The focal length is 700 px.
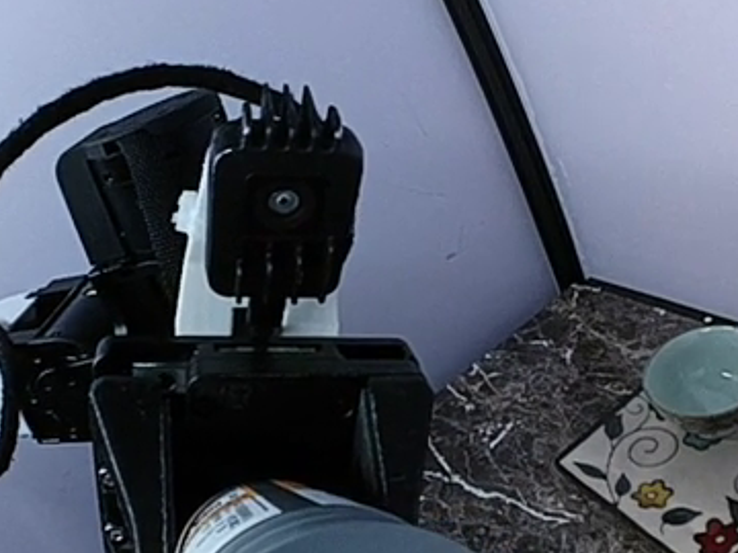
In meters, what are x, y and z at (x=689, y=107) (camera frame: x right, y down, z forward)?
(0.314, -0.168, 0.628)

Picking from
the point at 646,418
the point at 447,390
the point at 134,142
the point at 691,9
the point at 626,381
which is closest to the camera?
the point at 134,142

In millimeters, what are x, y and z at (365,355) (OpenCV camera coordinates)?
(-1, 24, 216)

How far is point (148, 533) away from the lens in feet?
0.502

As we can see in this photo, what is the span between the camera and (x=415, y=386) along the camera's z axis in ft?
0.653

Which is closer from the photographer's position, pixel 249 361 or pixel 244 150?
pixel 244 150

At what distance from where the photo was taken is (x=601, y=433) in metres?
0.632

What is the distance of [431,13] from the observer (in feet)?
2.624

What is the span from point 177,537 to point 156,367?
6.0 centimetres

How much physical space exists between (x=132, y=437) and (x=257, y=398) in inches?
1.49

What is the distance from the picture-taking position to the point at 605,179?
0.797m

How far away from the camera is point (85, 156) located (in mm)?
255

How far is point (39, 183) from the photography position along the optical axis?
63.1cm

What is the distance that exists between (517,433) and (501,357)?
143 millimetres

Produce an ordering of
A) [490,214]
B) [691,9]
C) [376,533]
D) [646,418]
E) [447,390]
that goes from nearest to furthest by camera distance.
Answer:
[376,533]
[691,9]
[646,418]
[447,390]
[490,214]

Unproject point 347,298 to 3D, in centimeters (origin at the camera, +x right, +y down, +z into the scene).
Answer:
(-2.5, 2.5, 81.1)

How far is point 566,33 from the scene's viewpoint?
2.351ft

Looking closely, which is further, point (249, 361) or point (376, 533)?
point (249, 361)

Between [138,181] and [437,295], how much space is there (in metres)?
0.649

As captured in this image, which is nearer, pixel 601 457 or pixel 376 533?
pixel 376 533

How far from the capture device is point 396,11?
780 mm

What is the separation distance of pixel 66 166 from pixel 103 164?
0.094 feet

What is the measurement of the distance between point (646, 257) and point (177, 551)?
2.504 feet
